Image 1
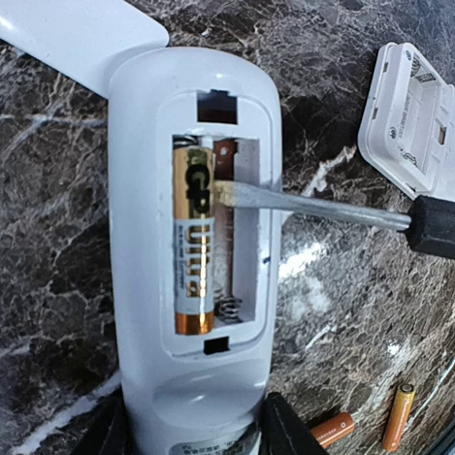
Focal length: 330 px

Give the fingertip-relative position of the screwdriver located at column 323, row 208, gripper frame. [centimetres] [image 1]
It needs 2.8cm right, 6.3cm up and 0.5cm forward.

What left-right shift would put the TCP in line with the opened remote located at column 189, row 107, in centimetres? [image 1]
That's 0.2cm left.

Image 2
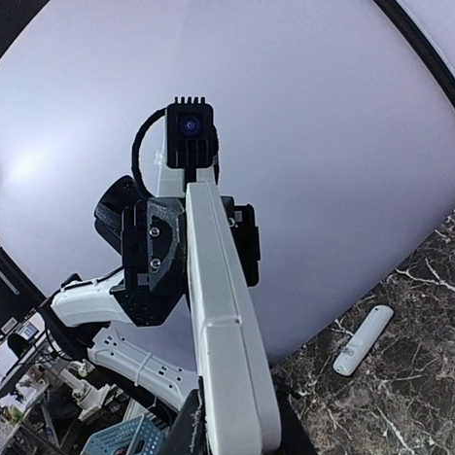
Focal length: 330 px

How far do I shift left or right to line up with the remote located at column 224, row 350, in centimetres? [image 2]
Just about 0.4cm left.

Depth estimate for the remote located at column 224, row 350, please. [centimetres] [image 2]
Close to 8.2cm.

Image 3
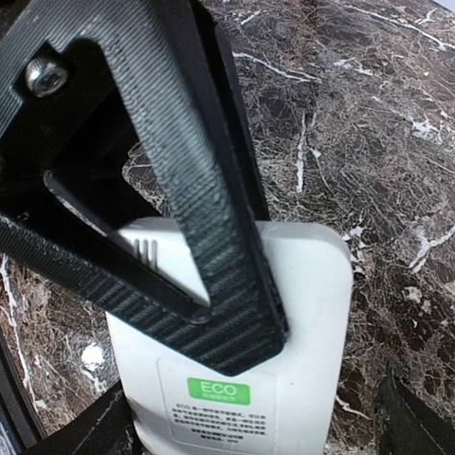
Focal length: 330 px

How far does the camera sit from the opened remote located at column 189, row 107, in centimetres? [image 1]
Approximately 6.8cm.

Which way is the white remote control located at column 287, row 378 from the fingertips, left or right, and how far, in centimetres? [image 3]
Roughly 0.6cm right for the white remote control located at column 287, row 378.

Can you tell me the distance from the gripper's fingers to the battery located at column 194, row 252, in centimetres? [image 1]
About 5.4cm straight-line.

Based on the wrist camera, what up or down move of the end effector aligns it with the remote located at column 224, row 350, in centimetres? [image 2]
Target offset 2.5cm up.

